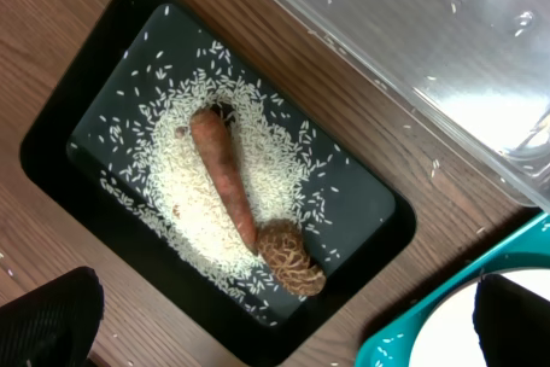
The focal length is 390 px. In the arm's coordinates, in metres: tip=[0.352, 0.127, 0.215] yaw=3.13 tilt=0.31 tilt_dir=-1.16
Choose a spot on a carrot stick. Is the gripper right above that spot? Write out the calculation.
Carrot stick: pixel (206, 124)
Going straight down, the gripper lands at: (325, 147)
Offset right in the picture ≈ -0.088 m
Offset up in the picture ≈ 0.018 m
Picture right, in the arm's axes = (cos(yaw), sin(yaw)) = (cos(3.13), sin(3.13)) = (-1.000, 0.012)
Picture up, in the arm's axes = (-sin(yaw), cos(yaw)) = (-0.012, -1.000)
Move = offset right × picture right + offset up × picture up = -0.088 × (-1.000, 0.012) + 0.018 × (-0.012, -1.000) = (0.088, -0.019) m
New position = tip + move = (0.352, 0.127) + (0.088, -0.019) = (0.440, 0.108) m
Distance to move = √(0.088² + (-0.019)²) = 0.090 m
Lined up (within 0.02 m)? 0.090 ≥ 0.02, so no
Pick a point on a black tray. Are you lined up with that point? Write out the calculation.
Black tray: pixel (259, 324)
Going straight down, the gripper lands at: (325, 147)
Offset right in the picture ≈ -0.054 m
Offset up in the picture ≈ -0.161 m
Picture right, in the arm's axes = (cos(yaw), sin(yaw)) = (cos(3.13), sin(3.13)) = (-1.000, 0.012)
Picture up, in the arm's axes = (-sin(yaw), cos(yaw)) = (-0.012, -1.000)
Move = offset right × picture right + offset up × picture up = -0.054 × (-1.000, 0.012) + (-0.161) × (-0.012, -1.000) = (0.056, 0.160) m
New position = tip + move = (0.352, 0.127) + (0.056, 0.160) = (0.408, 0.287) m
Distance to move = √(0.056² + 0.160²) = 0.170 m
Lined up (within 0.02 m)? 0.170 ≥ 0.02, so no
